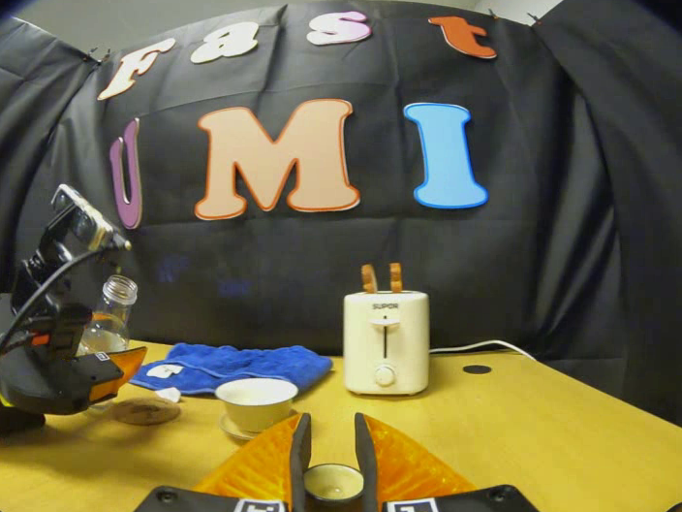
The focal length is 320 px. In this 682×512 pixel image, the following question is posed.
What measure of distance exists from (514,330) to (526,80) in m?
0.796

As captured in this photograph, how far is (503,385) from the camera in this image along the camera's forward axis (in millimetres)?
410

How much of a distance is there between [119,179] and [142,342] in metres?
0.550

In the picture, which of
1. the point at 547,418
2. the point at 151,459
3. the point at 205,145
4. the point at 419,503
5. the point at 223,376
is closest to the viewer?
the point at 419,503

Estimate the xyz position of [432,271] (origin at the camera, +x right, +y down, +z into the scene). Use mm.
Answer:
(201, 35, 653)

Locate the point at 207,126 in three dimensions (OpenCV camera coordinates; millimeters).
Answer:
(-342, -391, 688)

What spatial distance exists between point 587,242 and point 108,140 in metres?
1.432

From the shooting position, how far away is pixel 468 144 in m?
0.656

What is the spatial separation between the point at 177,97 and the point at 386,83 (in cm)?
61.2

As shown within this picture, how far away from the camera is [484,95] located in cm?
66.6

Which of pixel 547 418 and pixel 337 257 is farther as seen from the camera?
pixel 337 257

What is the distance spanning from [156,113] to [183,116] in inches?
5.19

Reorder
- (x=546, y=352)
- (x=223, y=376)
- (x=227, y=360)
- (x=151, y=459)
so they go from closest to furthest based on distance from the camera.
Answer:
(x=151, y=459) → (x=223, y=376) → (x=227, y=360) → (x=546, y=352)

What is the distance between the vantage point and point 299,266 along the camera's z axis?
685mm

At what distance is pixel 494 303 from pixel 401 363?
340mm

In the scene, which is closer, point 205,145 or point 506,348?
point 506,348

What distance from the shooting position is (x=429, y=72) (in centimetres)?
69.1

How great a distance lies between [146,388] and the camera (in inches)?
15.68

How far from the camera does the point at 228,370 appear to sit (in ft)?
1.562

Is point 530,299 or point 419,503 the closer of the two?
point 419,503

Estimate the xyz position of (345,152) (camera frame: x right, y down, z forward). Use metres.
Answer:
(0.011, -0.274, 0.683)

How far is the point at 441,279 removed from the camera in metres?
0.648

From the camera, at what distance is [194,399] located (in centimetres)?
38.5
